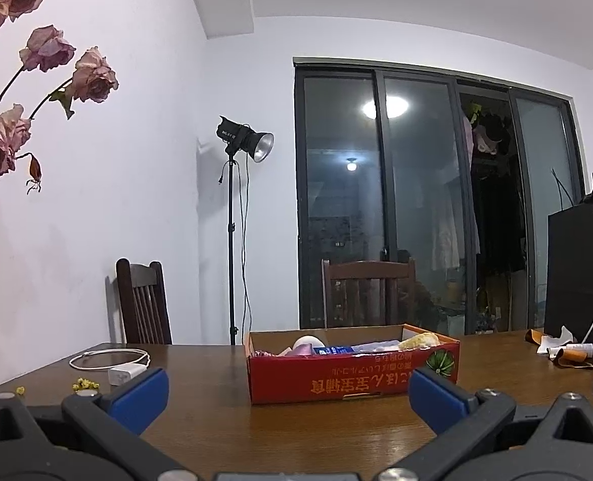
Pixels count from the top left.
- Which is farther out, the surface at 428,80 or the surface at 223,422?
- The surface at 428,80
- Camera distance of the surface at 543,149?
- About 247 centimetres
- From the surface at 223,422, how far is the surface at 428,80?
- About 272 centimetres
- Find the depth of the surface at 150,60.
- About 134 centimetres
